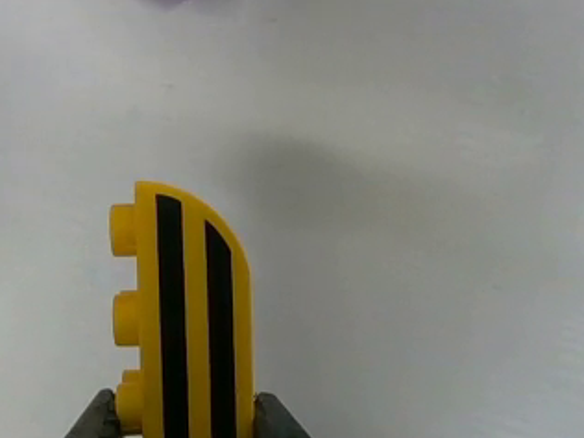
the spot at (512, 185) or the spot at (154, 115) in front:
The spot at (512, 185).
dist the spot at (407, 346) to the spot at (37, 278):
13.1 centimetres.
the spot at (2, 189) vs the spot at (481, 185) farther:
The spot at (2, 189).
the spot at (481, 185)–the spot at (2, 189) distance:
16.0 centimetres.
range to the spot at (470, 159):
19.8 centimetres.
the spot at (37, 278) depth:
25.1 centimetres.
